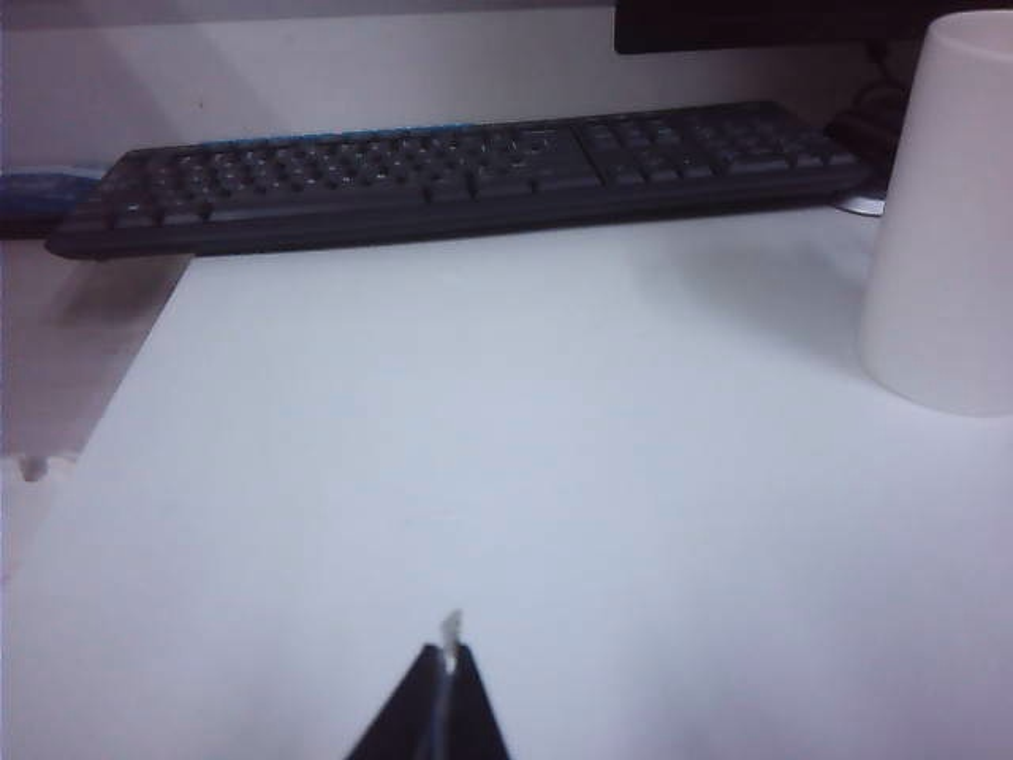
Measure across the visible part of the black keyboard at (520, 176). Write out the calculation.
True span: about 42.5 cm
Endpoints: (75, 210), (847, 152)
Span in pixels = sqrt((847 - 75)^2 + (210 - 152)^2) = 774 px
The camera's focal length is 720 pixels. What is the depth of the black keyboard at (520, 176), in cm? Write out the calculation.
Distance = focal length * true span / span in pixels = 720 * 42.5 / 774 = 39.5 cm
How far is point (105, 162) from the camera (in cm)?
58.2
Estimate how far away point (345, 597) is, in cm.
20.9
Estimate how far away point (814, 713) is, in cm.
17.9
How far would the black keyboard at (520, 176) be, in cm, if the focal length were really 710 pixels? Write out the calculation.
Distance = focal length * true span / span in pixels = 710 * 42.5 / 774 = 39.0 cm
